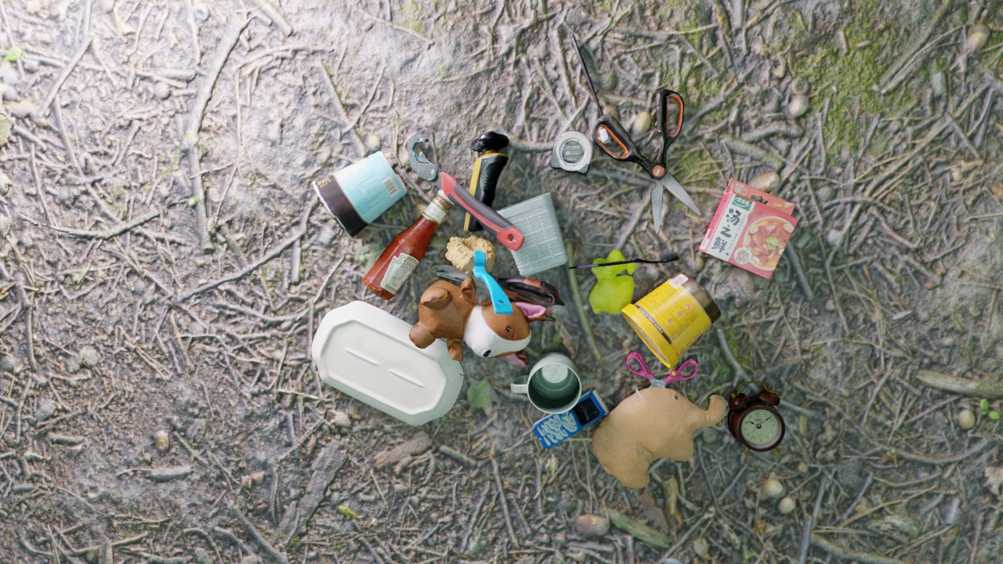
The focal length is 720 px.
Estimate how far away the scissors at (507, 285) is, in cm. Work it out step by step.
Opposite edges: (435, 274), (559, 298)
Real size across the view: about 20.7 cm
Size in the image = sqrt((559 - 435)^2 + (298 - 274)^2) = 126 px
Depth = focal length * real size / size in the image = 720 * 20.7 / 126 = 118.3 cm
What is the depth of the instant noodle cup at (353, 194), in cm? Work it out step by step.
Opposite edges: (327, 210), (391, 166)
Real size across the view: about 12.5 cm
Size in the image = sqrt((391 - 327)^2 + (210 - 166)^2) = 78 px
Depth = focal length * real size / size in the image = 720 * 12.5 / 78 = 115.4 cm
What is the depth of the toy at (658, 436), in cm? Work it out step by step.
Opposite edges: (607, 473), (722, 396)
Real size across the view: about 22.4 cm
Size in the image = sqrt((722 - 607)^2 + (473 - 396)^2) = 138 px
Depth = focal length * real size / size in the image = 720 * 22.4 / 138 = 116.9 cm
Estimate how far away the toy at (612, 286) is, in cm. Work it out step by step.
Opposite edges: (613, 250), (614, 314)
Real size across the view: about 10.5 cm
Size in the image = sqrt((614 - 613)^2 + (314 - 250)^2) = 64 px
Depth = focal length * real size / size in the image = 720 * 10.5 / 64 = 118.1 cm
